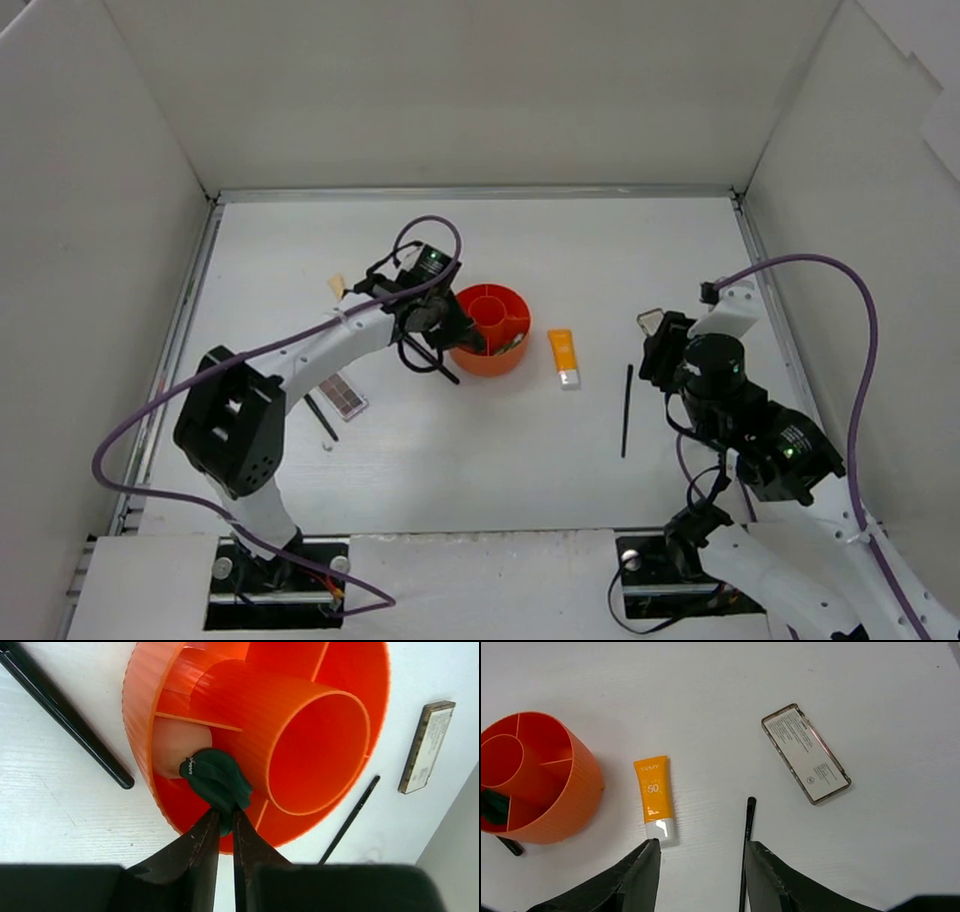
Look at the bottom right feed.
From the image, the width of the flat rectangular case @ (x=806, y=753) is estimated at 5.3 centimetres.
The breadth of the orange tube @ (x=655, y=798) is about 3.8 centimetres.
Tip to tip, the flat rectangular case @ (x=806, y=753) measures about 12.9 centimetres.
